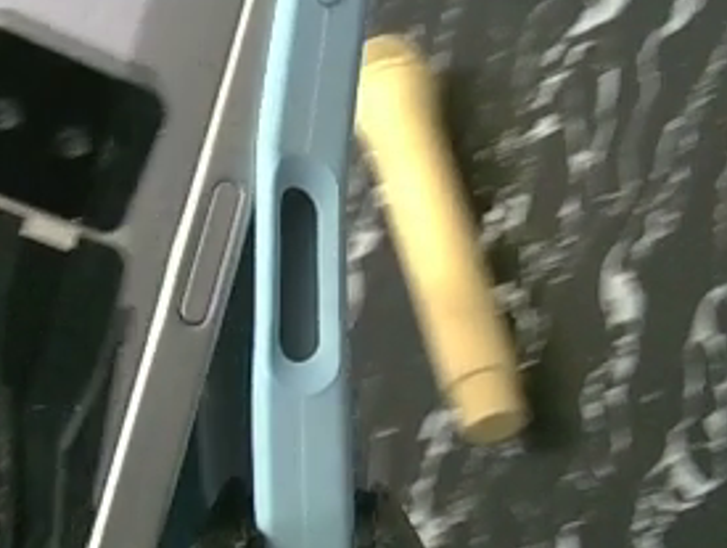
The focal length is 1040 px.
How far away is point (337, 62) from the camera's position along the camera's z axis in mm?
121

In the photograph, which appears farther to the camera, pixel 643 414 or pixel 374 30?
pixel 374 30

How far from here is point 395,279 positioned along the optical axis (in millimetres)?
555

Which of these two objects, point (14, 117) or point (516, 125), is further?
point (516, 125)

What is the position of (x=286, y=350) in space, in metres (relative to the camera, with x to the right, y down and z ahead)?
(-0.009, 0.009, 0.117)

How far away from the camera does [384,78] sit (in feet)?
1.74

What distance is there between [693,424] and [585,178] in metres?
0.12

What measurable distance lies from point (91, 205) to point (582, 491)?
0.725ft

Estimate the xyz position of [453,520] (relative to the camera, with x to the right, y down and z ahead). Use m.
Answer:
(0.040, 0.110, 0.458)

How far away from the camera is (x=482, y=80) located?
528mm

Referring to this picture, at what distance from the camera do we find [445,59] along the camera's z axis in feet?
1.86

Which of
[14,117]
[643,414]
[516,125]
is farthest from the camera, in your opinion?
[516,125]

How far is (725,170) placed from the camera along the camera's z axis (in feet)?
1.22

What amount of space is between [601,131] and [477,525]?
0.17 meters

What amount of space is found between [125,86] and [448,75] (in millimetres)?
316

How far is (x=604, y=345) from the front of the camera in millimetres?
403

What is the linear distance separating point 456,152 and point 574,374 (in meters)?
0.16

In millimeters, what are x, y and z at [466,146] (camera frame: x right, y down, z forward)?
(51, -62, 526)

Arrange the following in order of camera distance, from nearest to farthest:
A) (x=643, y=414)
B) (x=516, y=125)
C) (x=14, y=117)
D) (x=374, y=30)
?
(x=14, y=117), (x=643, y=414), (x=516, y=125), (x=374, y=30)

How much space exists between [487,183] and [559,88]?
5.7 cm

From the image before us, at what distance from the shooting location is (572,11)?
0.47 m

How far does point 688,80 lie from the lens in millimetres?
399
